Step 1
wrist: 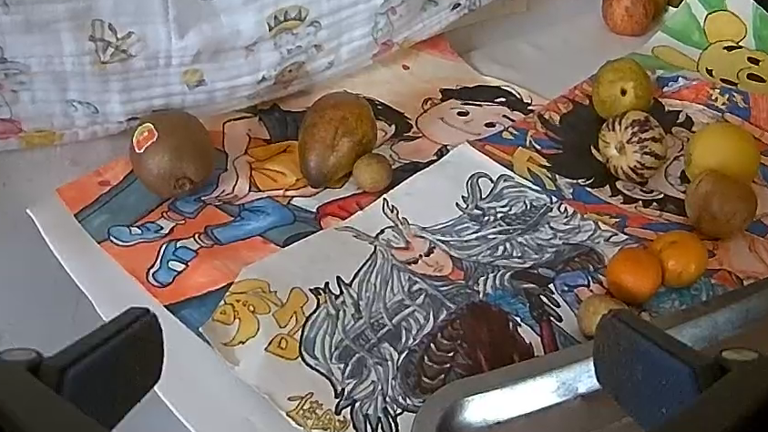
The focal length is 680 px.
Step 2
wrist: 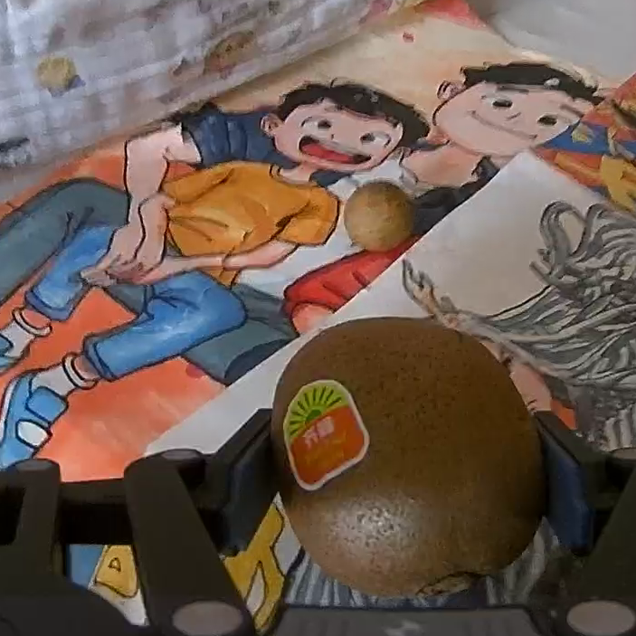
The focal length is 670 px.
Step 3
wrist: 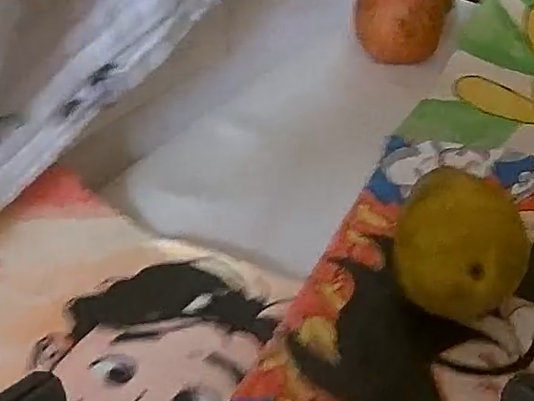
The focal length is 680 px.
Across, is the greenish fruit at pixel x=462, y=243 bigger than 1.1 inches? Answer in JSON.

{"result": true}

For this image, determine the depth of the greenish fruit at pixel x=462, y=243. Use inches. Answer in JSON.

{"result_in": 9.6}

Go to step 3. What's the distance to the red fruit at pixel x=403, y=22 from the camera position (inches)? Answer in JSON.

{"result_in": 17.0}

